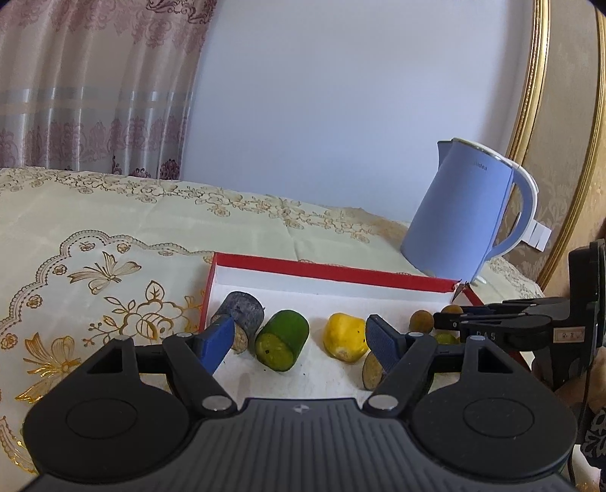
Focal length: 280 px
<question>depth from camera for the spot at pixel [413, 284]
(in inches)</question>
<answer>12.8 in</answer>
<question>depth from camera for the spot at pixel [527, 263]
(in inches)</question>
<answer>31.6 in</answer>
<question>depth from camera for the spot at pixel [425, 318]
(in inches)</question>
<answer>10.6 in</answer>
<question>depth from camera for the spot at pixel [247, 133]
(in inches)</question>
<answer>41.3 in</answer>
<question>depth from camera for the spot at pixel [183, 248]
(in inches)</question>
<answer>12.3 in</answer>
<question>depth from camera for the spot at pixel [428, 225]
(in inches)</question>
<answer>16.9 in</answer>
